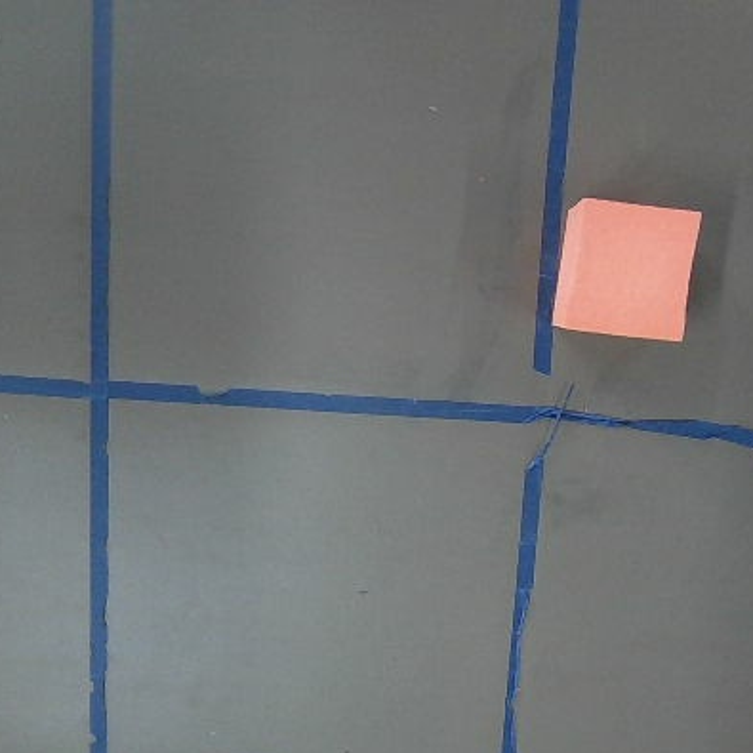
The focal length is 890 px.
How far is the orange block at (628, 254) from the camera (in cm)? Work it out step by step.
Physical size ≈ 6.1 cm
Endpoints: (617, 334), (635, 205)
Size in the image = √((635 - 617)² + (334 - 205)²) = 130 px
Distance = focal length · physical size / size in the image = 890 · 6.1 / 130 = 41.8 cm
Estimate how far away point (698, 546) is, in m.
0.508
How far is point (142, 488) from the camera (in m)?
0.497
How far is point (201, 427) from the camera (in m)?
0.492
